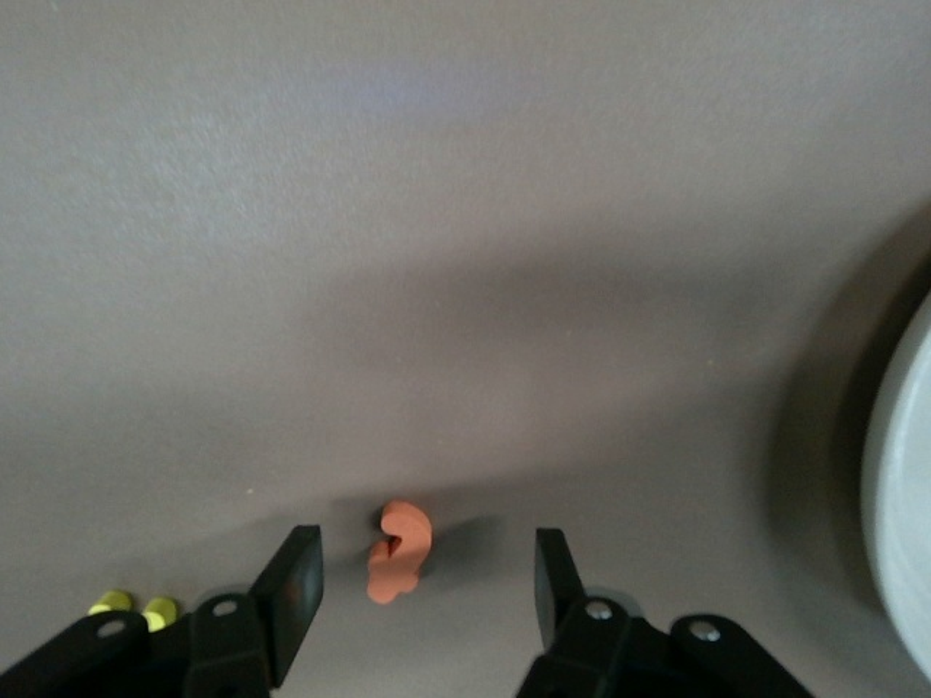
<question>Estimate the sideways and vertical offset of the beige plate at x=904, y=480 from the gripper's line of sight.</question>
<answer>13.1 centimeters to the right; 2.5 centimeters up.</answer>
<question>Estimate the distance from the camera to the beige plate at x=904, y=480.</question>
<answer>About 15.5 centimeters.</answer>
